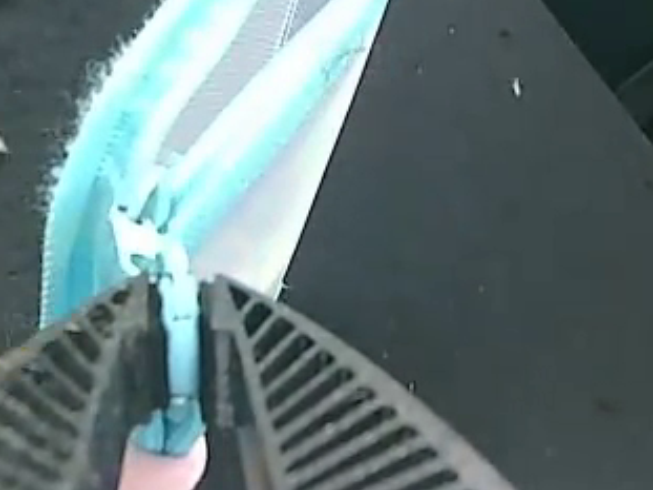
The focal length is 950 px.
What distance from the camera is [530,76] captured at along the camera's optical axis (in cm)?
46.8

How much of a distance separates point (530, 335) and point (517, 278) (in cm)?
2.5

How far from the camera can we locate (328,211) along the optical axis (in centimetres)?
39.2

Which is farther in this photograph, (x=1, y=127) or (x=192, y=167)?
(x=1, y=127)

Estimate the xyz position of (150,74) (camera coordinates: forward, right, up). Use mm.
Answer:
(145, -27, 26)

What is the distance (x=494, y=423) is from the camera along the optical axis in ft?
1.259

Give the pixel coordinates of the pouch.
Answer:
[278,41]

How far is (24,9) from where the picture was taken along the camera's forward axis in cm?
37.2

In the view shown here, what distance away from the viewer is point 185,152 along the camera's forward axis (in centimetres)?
15.0

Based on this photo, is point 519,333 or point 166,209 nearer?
point 166,209

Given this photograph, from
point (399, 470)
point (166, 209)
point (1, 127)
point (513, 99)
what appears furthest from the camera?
point (513, 99)

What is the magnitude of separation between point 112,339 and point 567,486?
0.305 metres

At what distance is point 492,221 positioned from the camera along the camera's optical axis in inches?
16.63

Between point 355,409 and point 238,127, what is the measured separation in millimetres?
62

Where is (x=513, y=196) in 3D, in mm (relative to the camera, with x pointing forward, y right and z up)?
(433, 83, 22)

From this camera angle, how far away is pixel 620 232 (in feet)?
1.472

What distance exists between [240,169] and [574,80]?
35.9 centimetres

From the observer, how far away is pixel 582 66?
48.5 cm
